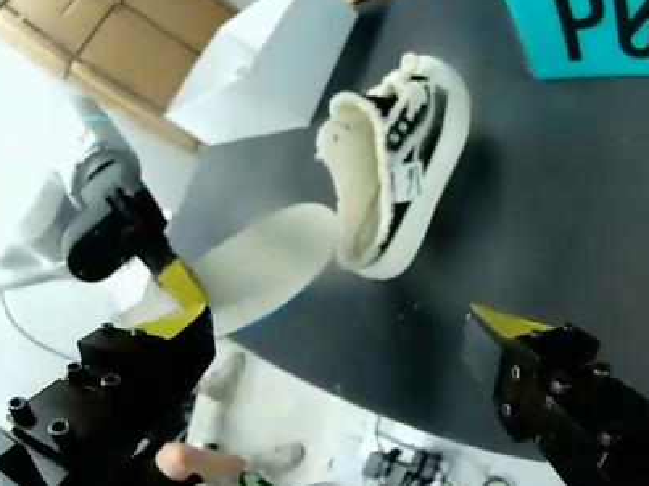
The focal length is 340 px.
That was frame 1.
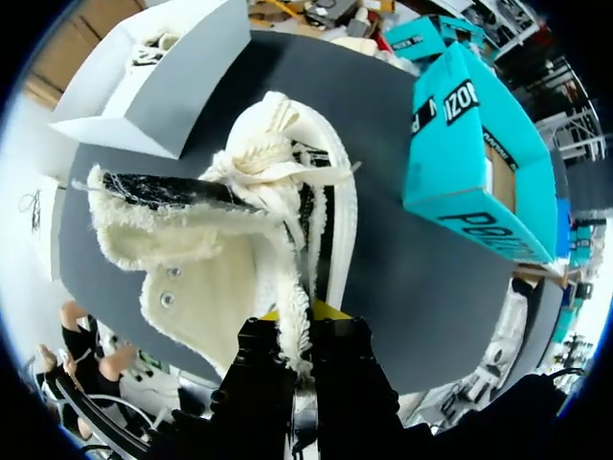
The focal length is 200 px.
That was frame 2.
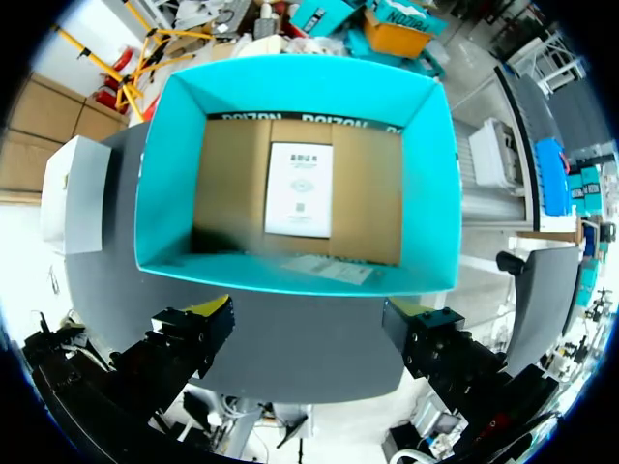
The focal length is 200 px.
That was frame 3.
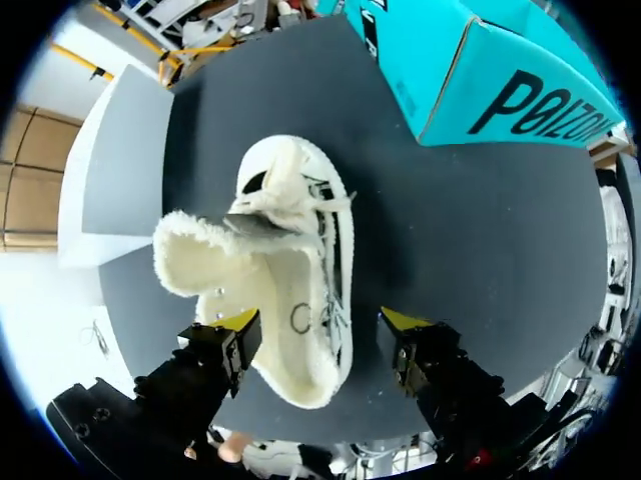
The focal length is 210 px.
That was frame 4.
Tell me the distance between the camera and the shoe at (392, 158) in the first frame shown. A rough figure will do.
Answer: Approximately 283 millimetres.
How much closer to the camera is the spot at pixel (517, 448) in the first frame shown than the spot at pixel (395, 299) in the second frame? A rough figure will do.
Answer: 79 millimetres.
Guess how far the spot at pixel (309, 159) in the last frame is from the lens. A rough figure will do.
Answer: Approximately 157 millimetres.
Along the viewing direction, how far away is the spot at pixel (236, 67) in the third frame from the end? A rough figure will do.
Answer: Approximately 267 millimetres.
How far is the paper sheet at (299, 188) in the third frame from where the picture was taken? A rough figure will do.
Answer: Approximately 345 millimetres.
